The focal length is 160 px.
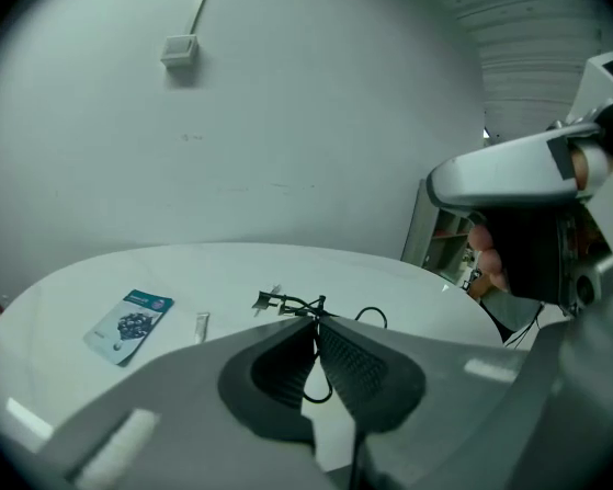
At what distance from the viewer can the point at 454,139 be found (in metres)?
0.673

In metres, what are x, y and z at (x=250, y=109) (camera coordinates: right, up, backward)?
(-0.164, 0.385, -0.376)

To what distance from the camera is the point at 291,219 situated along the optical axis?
55.7 cm

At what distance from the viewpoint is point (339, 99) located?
43.3 centimetres

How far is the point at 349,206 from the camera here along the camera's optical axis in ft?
2.007

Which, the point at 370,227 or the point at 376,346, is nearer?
the point at 376,346

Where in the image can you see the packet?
(127,326)

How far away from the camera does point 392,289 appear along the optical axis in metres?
0.305

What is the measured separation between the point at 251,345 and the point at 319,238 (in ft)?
1.849

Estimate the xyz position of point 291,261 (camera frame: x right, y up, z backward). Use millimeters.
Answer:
(-35, -38, -377)

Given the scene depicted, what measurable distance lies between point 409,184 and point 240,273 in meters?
0.790

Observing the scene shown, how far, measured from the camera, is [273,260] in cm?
37.5

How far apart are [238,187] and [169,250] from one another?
0.261 meters

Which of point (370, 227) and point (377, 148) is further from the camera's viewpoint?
point (370, 227)

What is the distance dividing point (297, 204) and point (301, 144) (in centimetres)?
19.6

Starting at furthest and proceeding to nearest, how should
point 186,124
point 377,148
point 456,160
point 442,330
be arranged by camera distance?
point 377,148, point 186,124, point 442,330, point 456,160

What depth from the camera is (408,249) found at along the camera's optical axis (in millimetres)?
806

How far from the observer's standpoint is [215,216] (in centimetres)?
46.9
